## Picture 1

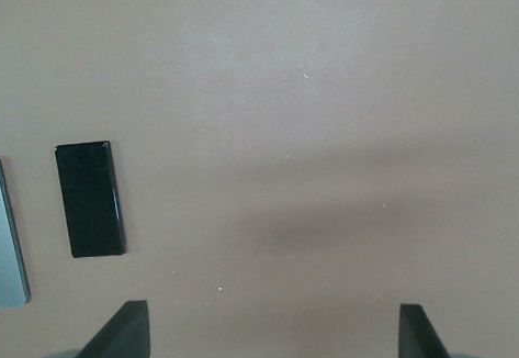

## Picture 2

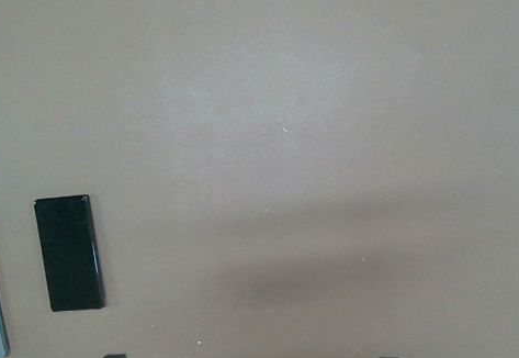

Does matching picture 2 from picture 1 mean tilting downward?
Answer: no
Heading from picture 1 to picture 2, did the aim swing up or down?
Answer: up
